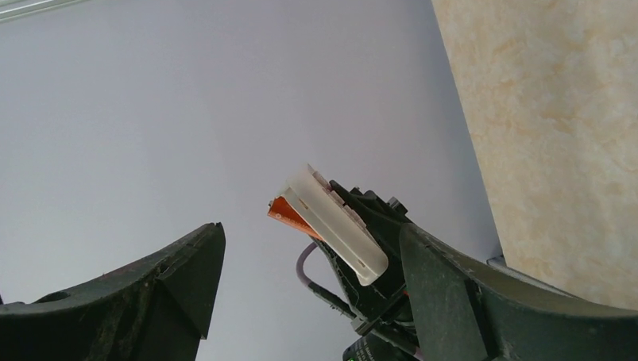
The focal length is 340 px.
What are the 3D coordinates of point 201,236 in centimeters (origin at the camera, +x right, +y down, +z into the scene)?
(-4.1, 2.0, 12.0)

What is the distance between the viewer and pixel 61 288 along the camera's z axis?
636 mm

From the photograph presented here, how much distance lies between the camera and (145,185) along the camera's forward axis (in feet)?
2.118

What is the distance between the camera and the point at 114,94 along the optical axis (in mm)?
633

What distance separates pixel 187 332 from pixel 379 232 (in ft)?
0.404

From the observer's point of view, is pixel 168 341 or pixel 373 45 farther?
pixel 373 45

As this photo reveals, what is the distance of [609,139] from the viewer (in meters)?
0.370

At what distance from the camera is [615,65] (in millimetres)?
341

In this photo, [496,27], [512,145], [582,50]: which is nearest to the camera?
[582,50]

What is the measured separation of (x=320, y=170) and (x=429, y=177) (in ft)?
0.728

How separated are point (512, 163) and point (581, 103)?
0.166 metres

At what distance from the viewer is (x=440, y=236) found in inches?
27.72

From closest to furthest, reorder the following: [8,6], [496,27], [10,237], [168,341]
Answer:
[168,341], [496,27], [8,6], [10,237]

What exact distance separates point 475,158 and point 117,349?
2.396ft

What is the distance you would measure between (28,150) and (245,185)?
400mm

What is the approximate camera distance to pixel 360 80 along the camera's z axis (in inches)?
26.63

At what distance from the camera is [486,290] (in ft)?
0.249

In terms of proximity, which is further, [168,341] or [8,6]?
[8,6]

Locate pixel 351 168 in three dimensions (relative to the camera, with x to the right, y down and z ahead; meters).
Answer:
(0.064, -0.024, 0.681)

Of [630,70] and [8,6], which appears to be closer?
[630,70]

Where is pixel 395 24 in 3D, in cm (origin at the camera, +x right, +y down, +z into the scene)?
(15.1, -31.0, 67.8)

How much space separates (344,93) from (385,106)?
8.7 centimetres

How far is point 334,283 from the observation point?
2.256 feet
